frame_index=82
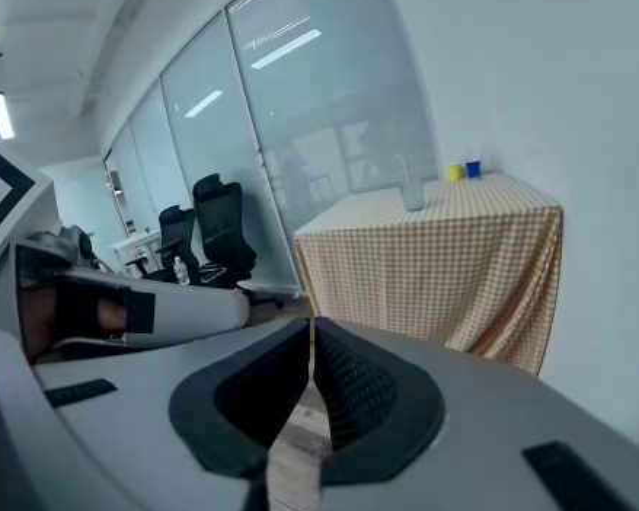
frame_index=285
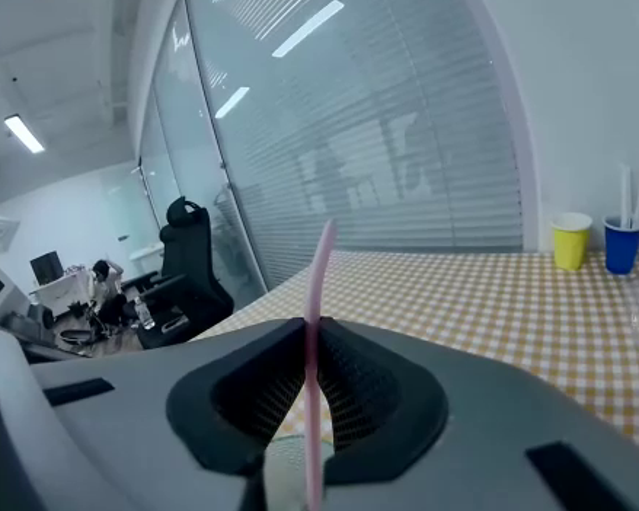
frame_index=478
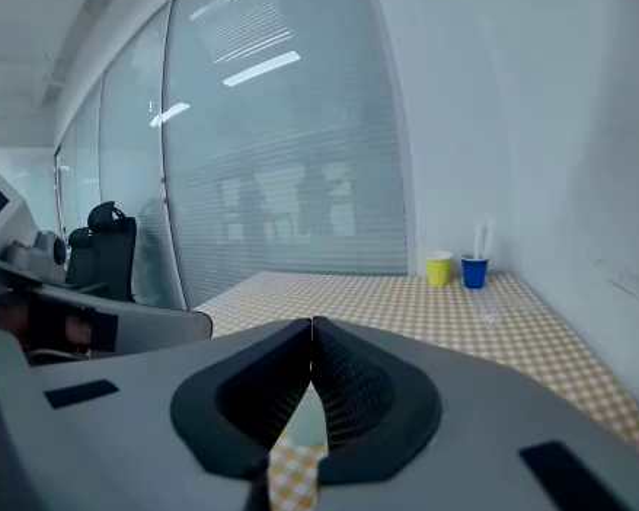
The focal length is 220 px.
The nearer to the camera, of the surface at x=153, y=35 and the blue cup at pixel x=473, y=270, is the blue cup at pixel x=473, y=270.
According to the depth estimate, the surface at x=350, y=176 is 2 feet from the camera.
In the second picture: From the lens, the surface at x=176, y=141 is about 4 feet away.
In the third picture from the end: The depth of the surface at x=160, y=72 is 5 feet.
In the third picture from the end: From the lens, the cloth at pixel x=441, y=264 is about 2 feet away.
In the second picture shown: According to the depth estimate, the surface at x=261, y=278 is 4 feet from the camera.
